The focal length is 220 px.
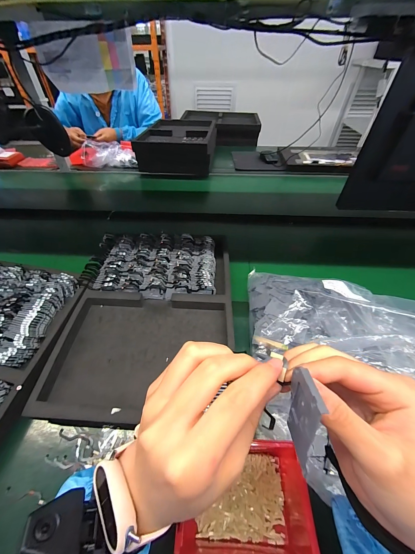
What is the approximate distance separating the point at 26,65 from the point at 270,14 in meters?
0.755

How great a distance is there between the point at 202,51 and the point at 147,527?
2.939 metres

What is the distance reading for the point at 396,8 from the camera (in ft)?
1.681

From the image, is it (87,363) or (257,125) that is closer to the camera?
(87,363)

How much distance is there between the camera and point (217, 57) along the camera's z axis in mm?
2110

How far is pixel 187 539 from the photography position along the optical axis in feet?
0.772

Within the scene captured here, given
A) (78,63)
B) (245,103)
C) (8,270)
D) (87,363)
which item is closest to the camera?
(87,363)

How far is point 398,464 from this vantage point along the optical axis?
11.1 centimetres

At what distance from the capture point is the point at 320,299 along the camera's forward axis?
0.438m

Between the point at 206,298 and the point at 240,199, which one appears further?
the point at 240,199

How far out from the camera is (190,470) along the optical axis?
0.314 ft

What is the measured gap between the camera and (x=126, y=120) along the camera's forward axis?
118.7cm

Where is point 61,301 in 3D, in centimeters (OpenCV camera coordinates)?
(-29.9, 5.0, 43.5)

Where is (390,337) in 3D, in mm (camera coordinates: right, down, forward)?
(205, 69, 259)

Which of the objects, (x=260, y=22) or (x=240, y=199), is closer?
(x=260, y=22)

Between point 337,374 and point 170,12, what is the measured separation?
896mm

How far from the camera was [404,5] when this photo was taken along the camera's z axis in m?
0.501

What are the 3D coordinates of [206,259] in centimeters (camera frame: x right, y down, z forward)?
(-0.3, -3.9, 50.6)

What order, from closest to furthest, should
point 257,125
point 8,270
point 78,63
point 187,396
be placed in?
point 187,396 < point 8,270 < point 78,63 < point 257,125

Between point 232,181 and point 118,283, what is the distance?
0.708 meters

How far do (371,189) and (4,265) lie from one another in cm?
88.8

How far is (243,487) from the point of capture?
0.274 m

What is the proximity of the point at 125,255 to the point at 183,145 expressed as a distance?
1.854ft
